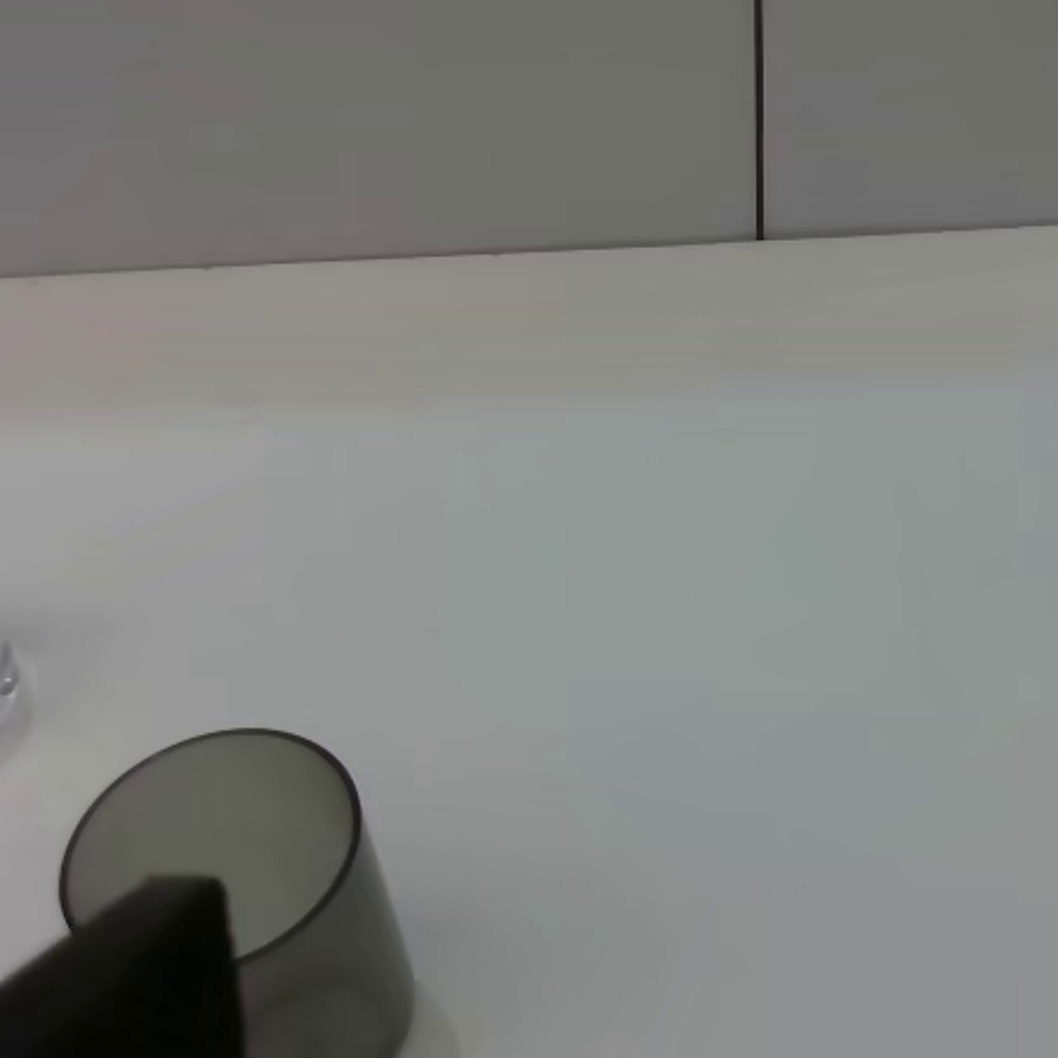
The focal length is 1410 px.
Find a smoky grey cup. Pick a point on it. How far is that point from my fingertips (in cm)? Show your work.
Where the fingertips would meet: at (767, 940), depth ~ 12.0 cm
Smoky grey cup: at (255, 920), depth ~ 39.5 cm
Ahead = object depth - fingertip depth = 39.5 - 12.0 = 27.5 cm
Right of the fingertips ~ -13.1 cm
Down from the fingertips ~ 6.4 cm
Distance = sqrt(ahead**2 + right**2 + down**2) = sqrt(27.5**2 + (-13.1)**2 + 6.4**2) = 31.1 cm
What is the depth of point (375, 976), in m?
0.361
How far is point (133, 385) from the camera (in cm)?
63.5
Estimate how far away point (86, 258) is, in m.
0.704
